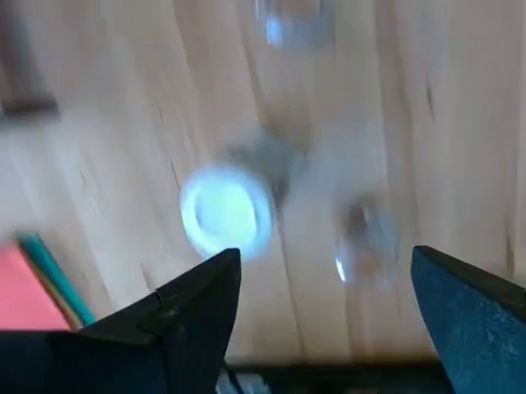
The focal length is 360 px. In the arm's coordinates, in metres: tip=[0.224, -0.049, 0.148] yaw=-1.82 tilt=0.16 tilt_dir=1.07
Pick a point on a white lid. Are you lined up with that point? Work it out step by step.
White lid: pixel (227, 197)
Going straight down, the gripper lands at: (340, 160)
Offset right in the image ≈ -0.049 m
Offset up in the image ≈ 0.003 m
Image right, in the arm's axes = (cos(yaw), sin(yaw)) = (cos(-1.82), sin(-1.82)) = (-0.247, -0.969)
Image up, in the arm's axes = (-sin(yaw), cos(yaw)) = (0.969, -0.247)
Move = offset right × image right + offset up × image up = -0.049 × (-0.247, -0.969) + 0.003 × (0.969, -0.247) = (0.015, 0.047) m
Goal = tip + move = (0.224, -0.049) + (0.015, 0.047) = (0.239, -0.002) m
Length of the move = √(0.015² + 0.047²) = 0.049 m
Lined up (within 0.02 m)? 0.049 ≥ 0.02, so no
